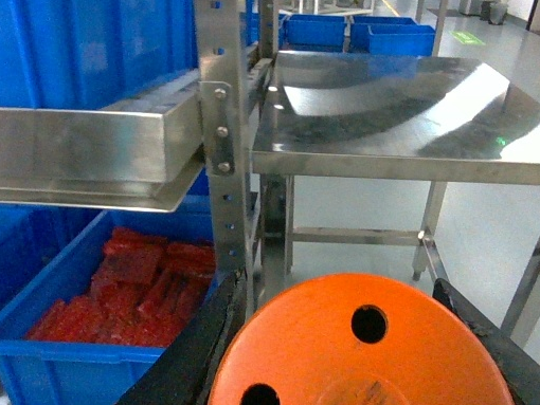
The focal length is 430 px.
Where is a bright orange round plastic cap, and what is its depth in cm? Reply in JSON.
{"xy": [347, 352], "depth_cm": 6.5}
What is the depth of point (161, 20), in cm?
63.3
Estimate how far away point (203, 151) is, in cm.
56.1
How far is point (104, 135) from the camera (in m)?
0.394
